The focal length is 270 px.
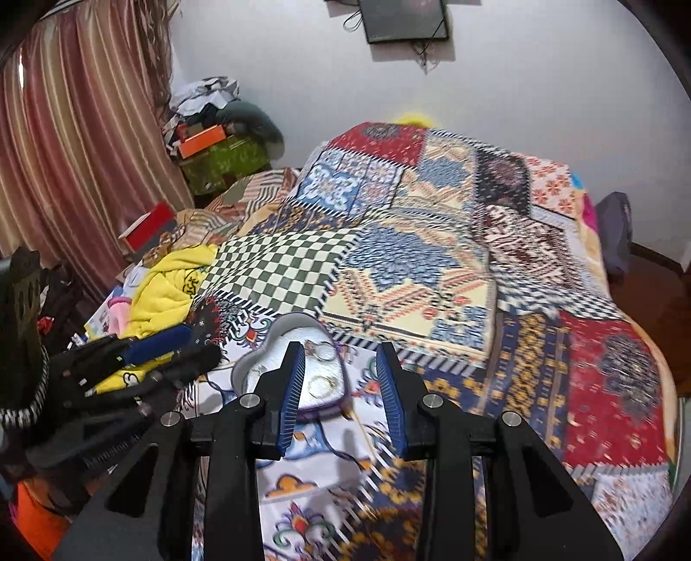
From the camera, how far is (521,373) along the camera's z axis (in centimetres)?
18.1

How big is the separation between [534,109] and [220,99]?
1.687 metres

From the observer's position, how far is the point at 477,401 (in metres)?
0.186

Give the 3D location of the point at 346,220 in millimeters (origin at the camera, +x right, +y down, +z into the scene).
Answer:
(19, -130, 526)

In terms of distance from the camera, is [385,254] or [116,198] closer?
[385,254]

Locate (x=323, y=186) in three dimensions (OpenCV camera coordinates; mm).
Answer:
(-30, -217, 556)

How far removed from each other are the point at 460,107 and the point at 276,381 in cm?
142.5

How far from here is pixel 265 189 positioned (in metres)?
1.006

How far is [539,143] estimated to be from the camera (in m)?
0.894

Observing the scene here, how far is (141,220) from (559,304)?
1395mm

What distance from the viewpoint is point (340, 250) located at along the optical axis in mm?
315

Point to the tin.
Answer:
(321, 400)

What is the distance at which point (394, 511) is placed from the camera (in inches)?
5.63

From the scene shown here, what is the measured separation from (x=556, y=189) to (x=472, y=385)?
1.880 ft

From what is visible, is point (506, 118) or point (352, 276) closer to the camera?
point (352, 276)

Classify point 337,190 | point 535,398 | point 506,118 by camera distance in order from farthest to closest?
point 506,118
point 337,190
point 535,398

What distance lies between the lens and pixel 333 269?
30.0cm

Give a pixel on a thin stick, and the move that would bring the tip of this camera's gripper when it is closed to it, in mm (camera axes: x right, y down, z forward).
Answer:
(362, 431), offset (20, 83, 65)

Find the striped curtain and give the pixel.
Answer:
[64,151]

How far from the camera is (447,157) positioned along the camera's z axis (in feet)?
1.860
